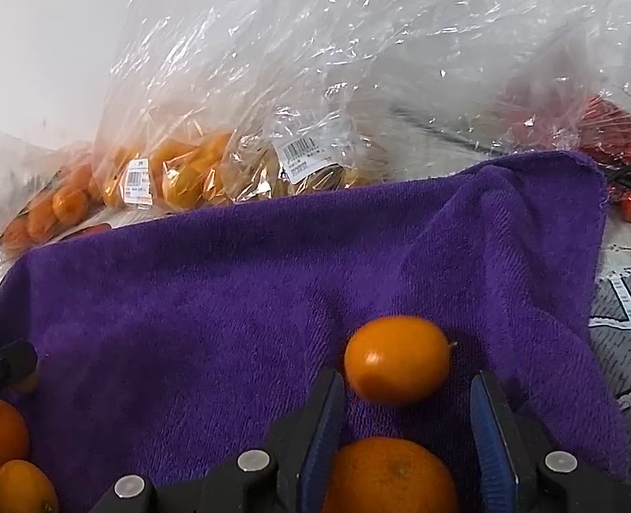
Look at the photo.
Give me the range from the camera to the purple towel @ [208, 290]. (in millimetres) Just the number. 225
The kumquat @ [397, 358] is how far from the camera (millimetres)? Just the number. 126
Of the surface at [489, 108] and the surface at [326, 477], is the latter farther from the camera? No
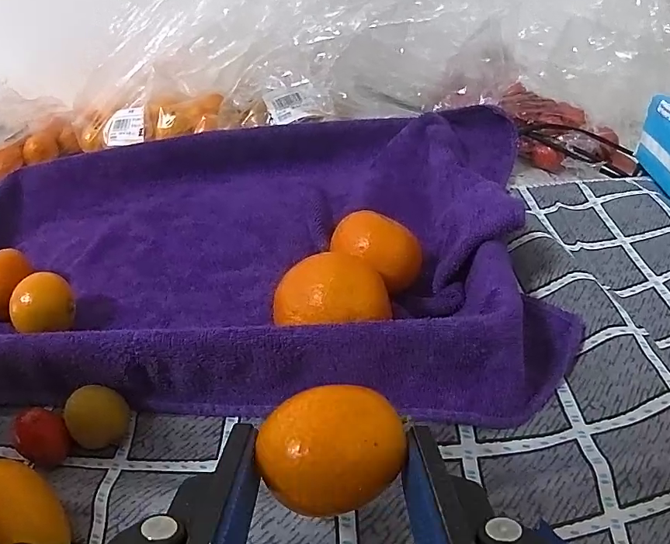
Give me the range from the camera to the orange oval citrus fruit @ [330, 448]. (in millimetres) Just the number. 99
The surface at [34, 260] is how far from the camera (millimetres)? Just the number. 269
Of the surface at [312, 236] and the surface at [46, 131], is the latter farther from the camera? Yes
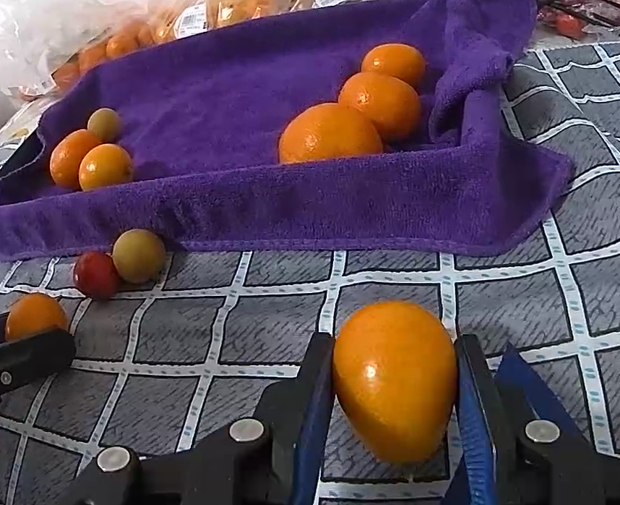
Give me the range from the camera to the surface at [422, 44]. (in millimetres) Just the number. 259
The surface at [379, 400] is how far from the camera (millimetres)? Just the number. 97
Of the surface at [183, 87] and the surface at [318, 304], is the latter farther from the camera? No
